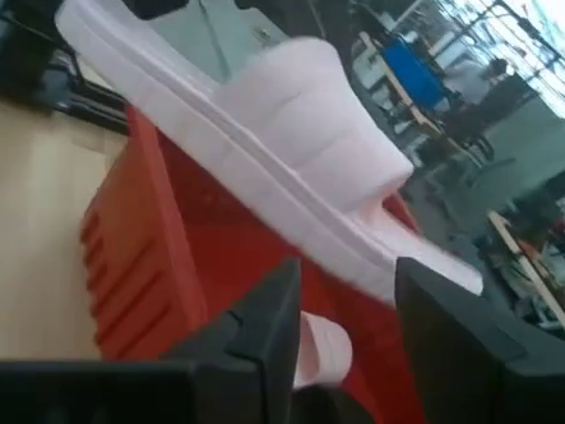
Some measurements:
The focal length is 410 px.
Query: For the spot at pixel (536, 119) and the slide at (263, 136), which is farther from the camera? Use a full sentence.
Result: Comparing the spot at pixel (536, 119) with the slide at (263, 136), the object at greater depth is the spot at pixel (536, 119).
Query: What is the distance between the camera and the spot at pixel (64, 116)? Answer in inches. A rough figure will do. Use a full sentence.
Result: By my estimate, the spot at pixel (64, 116) is 24 inches from the camera.
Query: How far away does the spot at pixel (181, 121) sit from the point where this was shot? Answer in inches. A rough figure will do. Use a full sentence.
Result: The distance from the camera to the spot at pixel (181, 121) is 7 inches.
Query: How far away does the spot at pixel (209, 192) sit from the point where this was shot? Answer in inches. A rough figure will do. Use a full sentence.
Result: In camera coordinates, the spot at pixel (209, 192) has a depth of 23 inches.
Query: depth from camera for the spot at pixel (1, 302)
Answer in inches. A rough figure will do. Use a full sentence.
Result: From the viewpoint of this photo, the spot at pixel (1, 302) is 16 inches away.
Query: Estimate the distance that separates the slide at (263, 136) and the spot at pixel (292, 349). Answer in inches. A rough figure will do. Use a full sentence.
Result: The estimated distance from the spot at pixel (292, 349) to the slide at (263, 136) is 4 inches.
